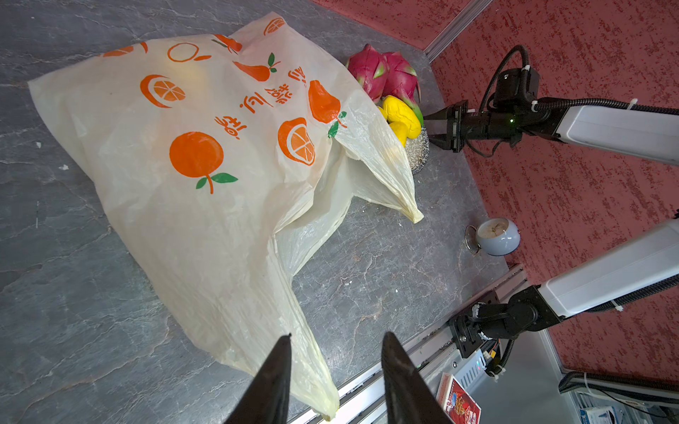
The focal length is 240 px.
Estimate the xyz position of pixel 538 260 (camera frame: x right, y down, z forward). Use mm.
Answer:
(581, 136, 682)

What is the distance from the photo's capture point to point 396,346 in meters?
0.084

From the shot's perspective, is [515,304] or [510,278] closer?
[515,304]

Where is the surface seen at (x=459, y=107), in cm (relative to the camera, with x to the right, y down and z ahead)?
(27.1, -21.1, 52.0)

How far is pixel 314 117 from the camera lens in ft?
0.860

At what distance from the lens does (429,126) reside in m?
0.601

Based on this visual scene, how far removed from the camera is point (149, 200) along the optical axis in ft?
0.618

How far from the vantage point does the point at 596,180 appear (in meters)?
0.573

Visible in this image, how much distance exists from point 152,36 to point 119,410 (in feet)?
1.381

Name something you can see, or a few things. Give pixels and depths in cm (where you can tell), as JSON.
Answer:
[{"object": "bag handle", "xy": [316, 382]}, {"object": "small pale-blue alarm clock", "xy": [497, 236], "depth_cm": 54.8}, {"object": "plastic bag", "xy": [205, 165], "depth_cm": 20.4}]

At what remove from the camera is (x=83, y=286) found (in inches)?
8.90

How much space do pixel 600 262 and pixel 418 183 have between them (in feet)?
1.042

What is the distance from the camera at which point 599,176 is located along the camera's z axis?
22.37 inches

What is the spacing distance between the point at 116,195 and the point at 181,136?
0.064m

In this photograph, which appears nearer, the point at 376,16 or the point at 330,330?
the point at 330,330

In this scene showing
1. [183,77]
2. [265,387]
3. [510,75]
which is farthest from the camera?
[510,75]

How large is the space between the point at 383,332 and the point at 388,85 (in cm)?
45.5

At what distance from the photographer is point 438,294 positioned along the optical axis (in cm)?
48.7
